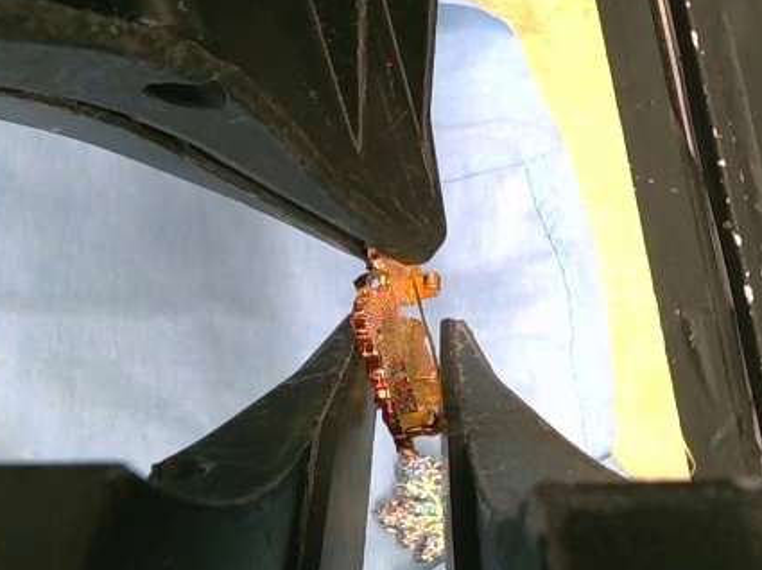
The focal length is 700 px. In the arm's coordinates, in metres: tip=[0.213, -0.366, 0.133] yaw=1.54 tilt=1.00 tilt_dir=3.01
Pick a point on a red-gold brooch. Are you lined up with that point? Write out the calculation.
Red-gold brooch: pixel (397, 352)
Going straight down, the gripper lands at: (408, 332)
Gap right in the picture ≈ -0.005 m
Gap up in the picture ≈ -0.003 m
Picture right, in the arm's axes = (cos(yaw), sin(yaw)) = (cos(1.54), sin(1.54)) = (0.031, 1.000)
Picture up, in the arm's axes = (-sin(yaw), cos(yaw)) = (-1.000, 0.031)
Move = gap right × picture right + gap up × picture up = -0.005 × (0.031, 1.000) + (-0.003) × (-1.000, 0.031) = (0.003, -0.005) m
Target = tip + move = (0.213, -0.366) + (0.003, -0.005) = (0.216, -0.371) m
Distance to move = √(0.003² + (-0.005)²) = 0.006 m
Lined up (within 0.02 m)? 0.006 < 0.02, so yes
